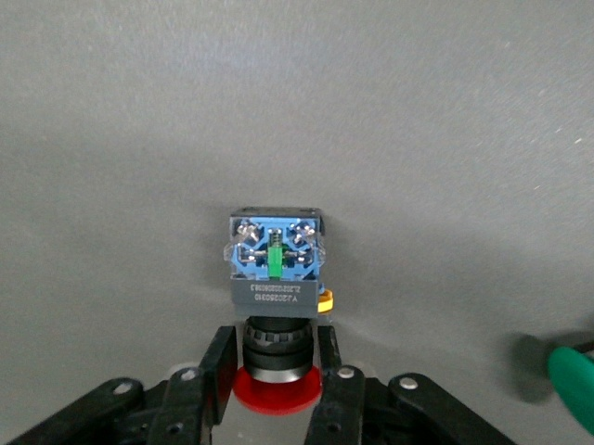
The red button located at (276, 264) — depth (centimetres)? Return JSON.
=> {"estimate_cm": 13.4}
If I drew a straight line from the red button located at (276, 264) to the spot at (51, 404), how long would it be (centimetres)? Return JSON.
=> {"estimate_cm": 15.5}
Looking at this photo, what's the depth of the spot at (521, 380) (centimetres)? Return JSON.
=> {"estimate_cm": 17.2}
Find the distance between the spot at (242, 87) and the camera. Answer in centimetres. Return JSON.
=> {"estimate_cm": 14.9}
What margin of depth does the spot at (160, 312) have over the spot at (303, 383) (centimetres)? Return JSON.
=> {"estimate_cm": 2.7}
I want to know how far the spot at (521, 380) is from the spot at (242, 87). Answer in centimetres. Return JSON.
=> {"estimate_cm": 18.7}
